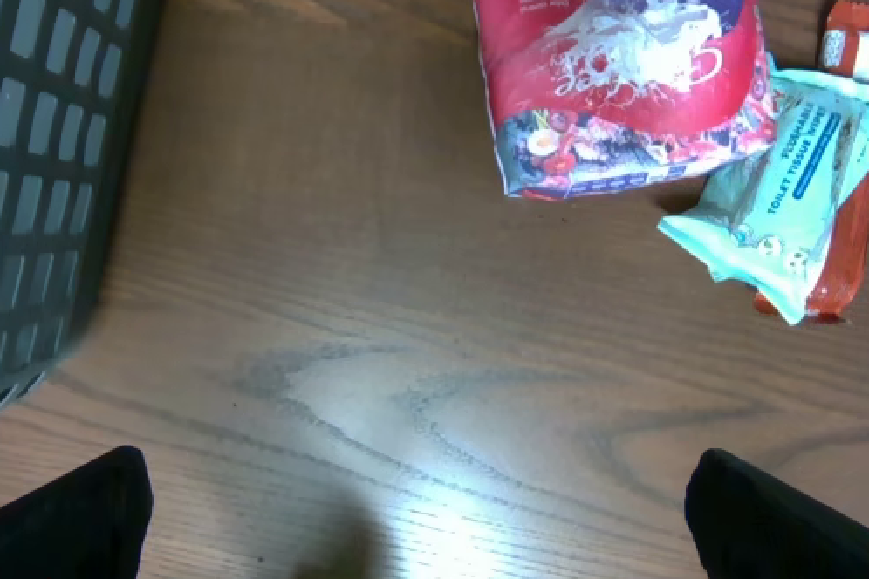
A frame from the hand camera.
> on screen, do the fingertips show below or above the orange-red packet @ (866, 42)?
below
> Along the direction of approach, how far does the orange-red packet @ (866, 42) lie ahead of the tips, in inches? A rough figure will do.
about 10 in
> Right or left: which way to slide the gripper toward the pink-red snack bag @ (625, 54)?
right
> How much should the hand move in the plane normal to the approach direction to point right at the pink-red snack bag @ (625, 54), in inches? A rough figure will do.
right 4 in, up 2 in
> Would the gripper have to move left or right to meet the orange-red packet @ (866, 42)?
right
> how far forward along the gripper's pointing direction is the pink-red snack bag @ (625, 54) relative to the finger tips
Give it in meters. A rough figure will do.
about 0.21 m
